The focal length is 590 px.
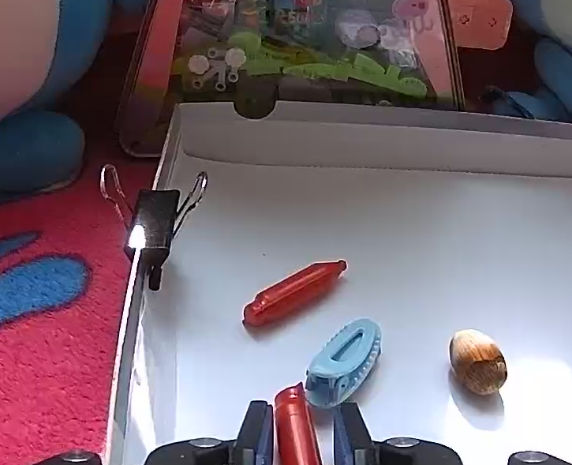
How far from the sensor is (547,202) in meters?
0.282

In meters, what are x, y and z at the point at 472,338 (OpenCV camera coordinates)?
(0.063, 0.035, 0.189)

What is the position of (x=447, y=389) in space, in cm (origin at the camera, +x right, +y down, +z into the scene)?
(5.5, 5.3, 19.1)

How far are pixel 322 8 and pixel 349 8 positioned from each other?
0.013m

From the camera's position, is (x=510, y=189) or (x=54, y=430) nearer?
(x=54, y=430)

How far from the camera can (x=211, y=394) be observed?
0.182m

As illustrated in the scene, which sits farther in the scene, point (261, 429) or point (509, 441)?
point (509, 441)

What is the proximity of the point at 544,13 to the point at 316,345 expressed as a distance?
21.5 cm

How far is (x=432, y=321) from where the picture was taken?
215mm

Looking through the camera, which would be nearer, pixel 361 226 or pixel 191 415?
pixel 191 415

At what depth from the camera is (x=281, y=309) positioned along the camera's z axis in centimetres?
20.6

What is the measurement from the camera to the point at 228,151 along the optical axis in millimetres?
284

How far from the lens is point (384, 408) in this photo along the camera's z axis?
0.601 feet

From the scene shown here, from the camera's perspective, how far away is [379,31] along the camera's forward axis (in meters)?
0.271

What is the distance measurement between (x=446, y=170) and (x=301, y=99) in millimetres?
82

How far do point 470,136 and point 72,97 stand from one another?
0.673ft

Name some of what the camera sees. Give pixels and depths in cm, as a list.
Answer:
- red capsule (300, 454): 15.9 cm

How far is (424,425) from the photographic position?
7.06 inches
